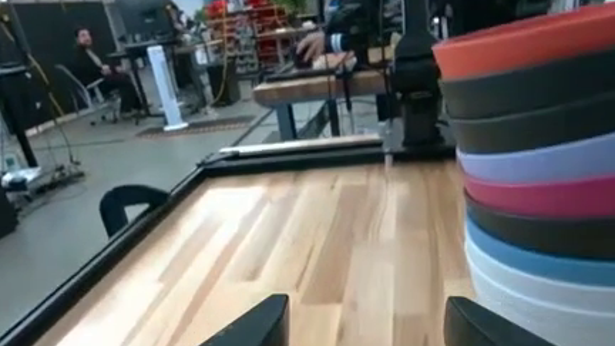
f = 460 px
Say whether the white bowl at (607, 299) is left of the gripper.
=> no
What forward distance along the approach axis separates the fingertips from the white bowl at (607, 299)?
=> 9.8 centimeters
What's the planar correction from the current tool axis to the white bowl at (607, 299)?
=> right 11.9 centimeters, then down 4.6 centimeters
